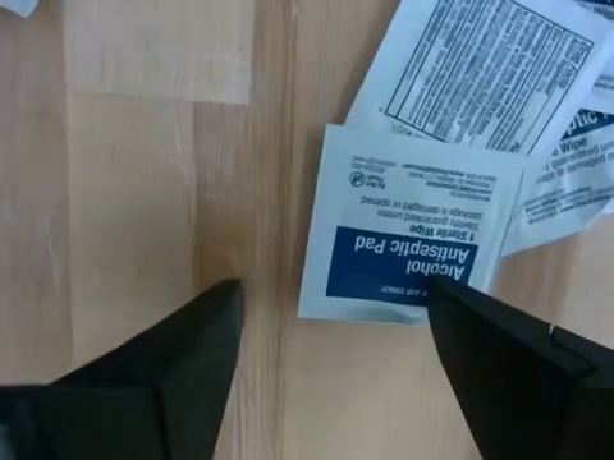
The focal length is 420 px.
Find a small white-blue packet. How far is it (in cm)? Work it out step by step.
Position in the image: (416, 196)
Edges: (312, 220), (501, 250)
Span in the image = sqrt((501 - 312)**2 + (250 - 220)**2) = 191 px
Physical span ~ 4.6 cm
Depth = focal length * physical span / span in the image = 420 * 4.6 / 191 = 10.1 cm
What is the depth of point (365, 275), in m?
0.101
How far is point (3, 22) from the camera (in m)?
0.087
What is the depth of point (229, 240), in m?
0.099
